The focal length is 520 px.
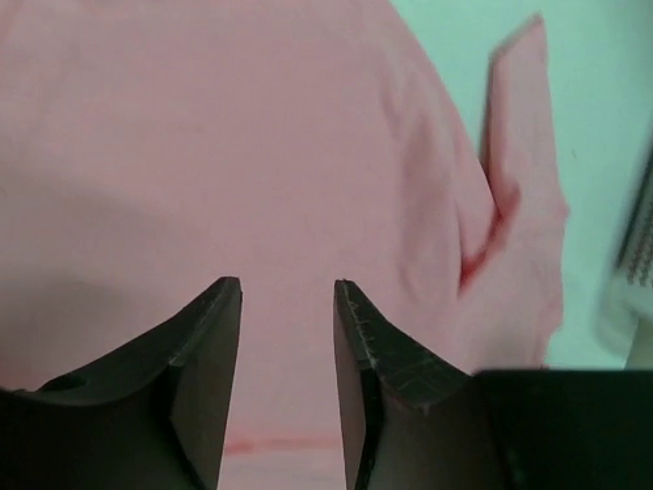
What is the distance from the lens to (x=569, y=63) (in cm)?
44.9

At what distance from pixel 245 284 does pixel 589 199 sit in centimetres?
42.5

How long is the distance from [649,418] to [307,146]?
0.24m

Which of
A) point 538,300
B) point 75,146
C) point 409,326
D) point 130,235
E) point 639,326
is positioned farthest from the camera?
point 639,326

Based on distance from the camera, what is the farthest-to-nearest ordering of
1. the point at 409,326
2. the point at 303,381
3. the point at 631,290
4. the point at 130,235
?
the point at 631,290, the point at 409,326, the point at 303,381, the point at 130,235

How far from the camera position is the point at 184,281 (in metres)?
0.23

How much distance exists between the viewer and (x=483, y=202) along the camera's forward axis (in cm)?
39.7

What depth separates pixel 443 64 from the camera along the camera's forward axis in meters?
0.33

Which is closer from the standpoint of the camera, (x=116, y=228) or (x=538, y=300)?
(x=116, y=228)

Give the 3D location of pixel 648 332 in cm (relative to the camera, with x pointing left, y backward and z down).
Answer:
(-46.2, -75.6, 12.5)

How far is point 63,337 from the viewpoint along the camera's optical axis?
19.9 cm

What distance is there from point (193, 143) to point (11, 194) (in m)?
0.07

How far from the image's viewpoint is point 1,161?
0.17m

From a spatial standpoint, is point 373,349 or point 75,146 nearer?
point 373,349

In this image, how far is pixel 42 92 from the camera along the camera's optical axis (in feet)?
0.58

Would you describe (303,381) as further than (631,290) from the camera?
No

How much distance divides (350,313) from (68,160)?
134mm

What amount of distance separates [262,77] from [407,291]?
7.01 inches

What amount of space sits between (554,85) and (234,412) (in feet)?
1.21

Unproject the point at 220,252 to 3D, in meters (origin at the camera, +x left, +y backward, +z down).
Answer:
(0.050, -0.242, 0.003)

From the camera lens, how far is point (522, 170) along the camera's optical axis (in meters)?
0.43

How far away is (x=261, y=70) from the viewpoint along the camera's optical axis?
0.24 metres

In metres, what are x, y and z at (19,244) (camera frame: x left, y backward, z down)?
(0.112, -0.181, 0.000)
